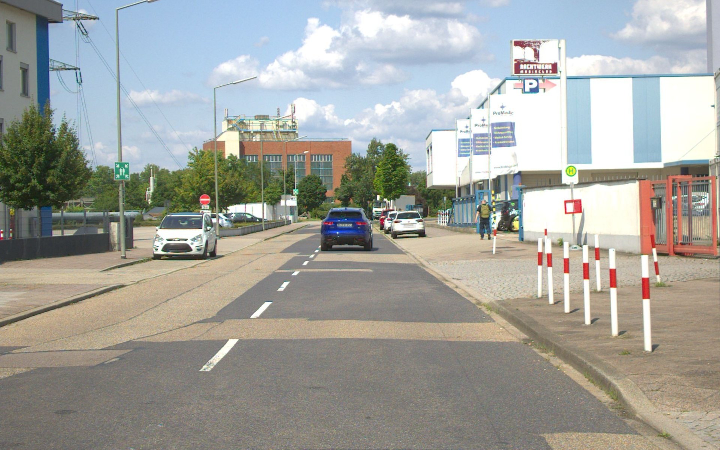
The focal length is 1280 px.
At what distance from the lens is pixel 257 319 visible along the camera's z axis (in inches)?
758

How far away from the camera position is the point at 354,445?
28.8 feet

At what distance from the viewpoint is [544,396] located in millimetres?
11229

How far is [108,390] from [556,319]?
7.74 metres

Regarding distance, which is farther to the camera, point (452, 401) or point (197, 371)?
point (197, 371)

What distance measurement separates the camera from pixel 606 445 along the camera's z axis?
894 cm

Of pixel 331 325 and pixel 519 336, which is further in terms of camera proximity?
pixel 331 325

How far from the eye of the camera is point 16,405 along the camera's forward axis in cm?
1088

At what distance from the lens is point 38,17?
65.8m

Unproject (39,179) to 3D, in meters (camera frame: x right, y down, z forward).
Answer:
(-12.13, -1.57, 48.93)

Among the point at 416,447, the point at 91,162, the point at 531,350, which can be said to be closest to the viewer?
the point at 416,447

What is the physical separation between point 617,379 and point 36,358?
6.94 m

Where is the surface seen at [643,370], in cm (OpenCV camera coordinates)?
(264, 138, 1185)

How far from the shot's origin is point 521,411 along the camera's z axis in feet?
33.9

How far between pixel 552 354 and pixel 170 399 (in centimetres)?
506

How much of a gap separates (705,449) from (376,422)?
2.41 meters

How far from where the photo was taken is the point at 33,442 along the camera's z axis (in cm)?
909

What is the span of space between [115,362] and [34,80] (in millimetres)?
53585

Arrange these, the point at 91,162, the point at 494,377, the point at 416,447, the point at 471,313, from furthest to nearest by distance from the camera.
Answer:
the point at 91,162 > the point at 471,313 > the point at 494,377 > the point at 416,447

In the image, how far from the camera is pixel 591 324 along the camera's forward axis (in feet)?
54.4

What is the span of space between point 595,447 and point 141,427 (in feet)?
11.0

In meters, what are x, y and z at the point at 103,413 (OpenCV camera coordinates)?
(-2.05, 1.54, 10.36)

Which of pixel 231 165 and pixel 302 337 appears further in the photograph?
pixel 231 165
